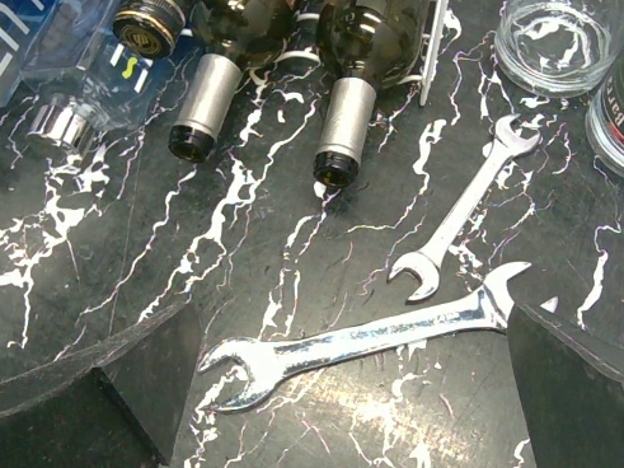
What's the sideways correction so the jaws line up with the wine bottle near (x=245, y=6)?
Answer: left 7.0 centimetres
lateral delta fingertips to the ribbed black cap near (x=334, y=165)
Answer: left 1.2 centimetres
Along the approach direction, how far must the gripper still advance to reach the ribbed black cap near (x=334, y=165)?
Answer: 17.1 centimetres
what depth is the wine bottle near (x=245, y=6) at
Answer: 36.2 centimetres
